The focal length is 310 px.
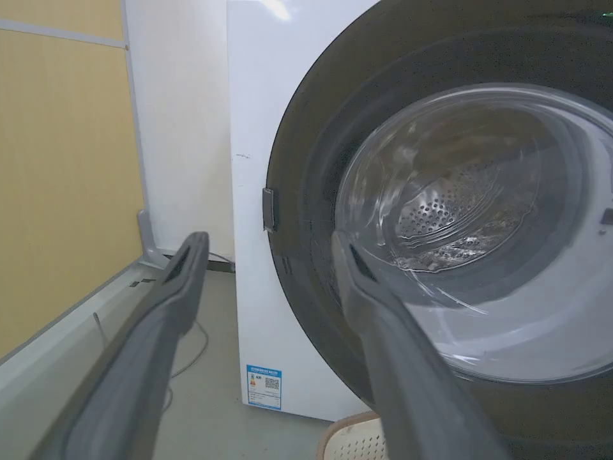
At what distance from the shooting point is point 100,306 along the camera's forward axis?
929mm

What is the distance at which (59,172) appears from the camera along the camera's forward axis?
71.5 cm

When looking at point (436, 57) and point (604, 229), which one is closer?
point (436, 57)

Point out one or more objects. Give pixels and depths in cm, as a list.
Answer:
- door (509, 230): 47.7 cm

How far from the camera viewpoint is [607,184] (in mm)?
406

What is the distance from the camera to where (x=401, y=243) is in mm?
503

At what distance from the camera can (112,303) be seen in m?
0.961

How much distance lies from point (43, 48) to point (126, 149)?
35.5 centimetres

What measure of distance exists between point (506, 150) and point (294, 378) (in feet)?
1.640

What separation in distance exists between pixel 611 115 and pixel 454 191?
18.1 cm

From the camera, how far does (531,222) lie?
46.5 cm

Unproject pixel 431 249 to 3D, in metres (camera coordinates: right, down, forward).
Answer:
(0.192, 0.030, 0.502)

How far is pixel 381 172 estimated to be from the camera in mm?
449

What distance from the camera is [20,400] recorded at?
629mm

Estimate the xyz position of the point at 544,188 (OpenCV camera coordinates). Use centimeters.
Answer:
(31.4, -5.6, 43.4)

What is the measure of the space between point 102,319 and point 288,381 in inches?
25.70

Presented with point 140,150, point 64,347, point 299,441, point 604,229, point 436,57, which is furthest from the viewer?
point 140,150

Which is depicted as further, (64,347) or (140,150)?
(140,150)
